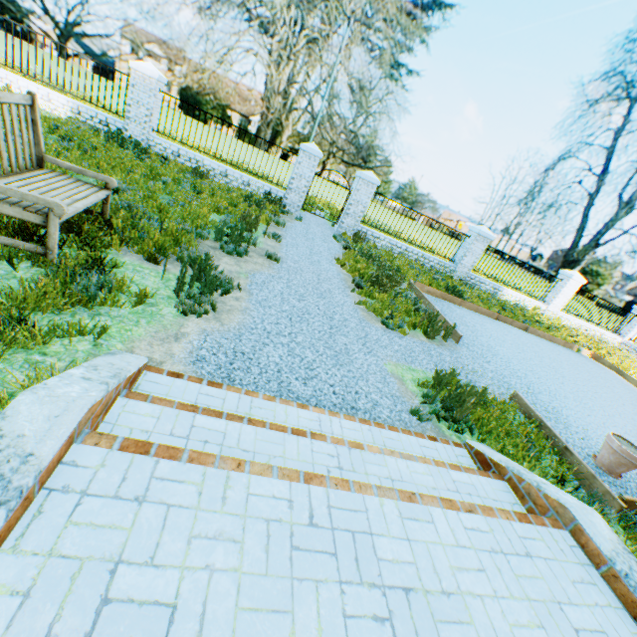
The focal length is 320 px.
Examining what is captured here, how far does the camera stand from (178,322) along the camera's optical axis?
3.55m

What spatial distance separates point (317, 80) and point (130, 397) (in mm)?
67565

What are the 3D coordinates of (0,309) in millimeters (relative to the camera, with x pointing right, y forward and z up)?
(-2631, 2635, 78)

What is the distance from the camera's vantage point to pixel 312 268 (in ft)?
23.9

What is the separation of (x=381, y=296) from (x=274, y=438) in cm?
545

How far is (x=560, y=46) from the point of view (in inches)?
1892

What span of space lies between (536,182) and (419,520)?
238 ft

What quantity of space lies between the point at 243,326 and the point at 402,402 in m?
2.22

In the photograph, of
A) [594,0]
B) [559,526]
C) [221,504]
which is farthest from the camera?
[594,0]

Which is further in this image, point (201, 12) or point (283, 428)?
point (201, 12)

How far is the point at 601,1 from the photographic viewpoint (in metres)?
43.8

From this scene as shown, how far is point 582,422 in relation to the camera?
5484 millimetres

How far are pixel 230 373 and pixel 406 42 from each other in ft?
223

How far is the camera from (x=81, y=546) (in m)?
1.17

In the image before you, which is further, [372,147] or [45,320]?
[372,147]

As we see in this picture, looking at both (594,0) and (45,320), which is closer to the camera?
(45,320)

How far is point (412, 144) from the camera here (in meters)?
60.4

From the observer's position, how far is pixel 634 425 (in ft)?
21.2

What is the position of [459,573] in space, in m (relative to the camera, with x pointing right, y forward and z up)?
(0.74, 1.68, -1.35)

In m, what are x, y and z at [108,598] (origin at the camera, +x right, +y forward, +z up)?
(-0.71, 1.08, -0.95)

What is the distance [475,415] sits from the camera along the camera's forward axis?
14.0 feet

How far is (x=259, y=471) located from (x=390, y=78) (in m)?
69.0

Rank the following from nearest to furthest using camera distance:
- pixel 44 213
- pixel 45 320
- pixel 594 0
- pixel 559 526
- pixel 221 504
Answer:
pixel 221 504 → pixel 559 526 → pixel 45 320 → pixel 44 213 → pixel 594 0
